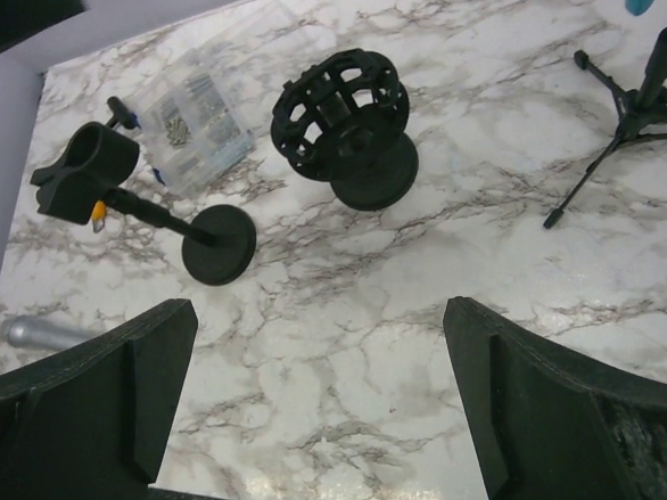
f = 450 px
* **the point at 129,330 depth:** 11.2 cm
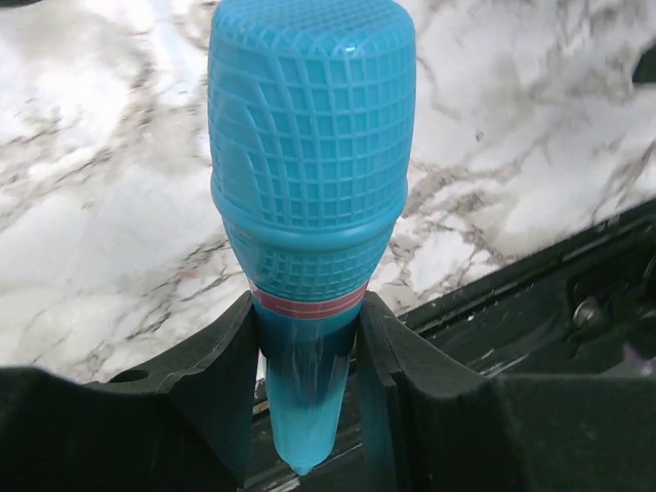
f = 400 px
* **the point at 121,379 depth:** 7.2 cm
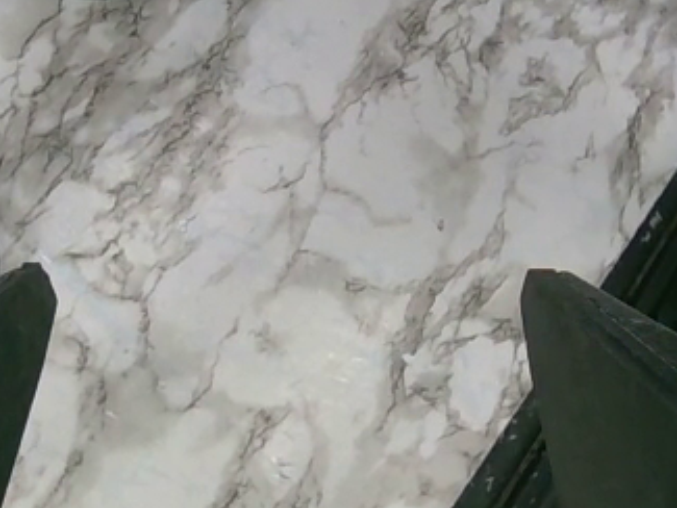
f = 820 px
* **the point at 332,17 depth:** 49.4 cm
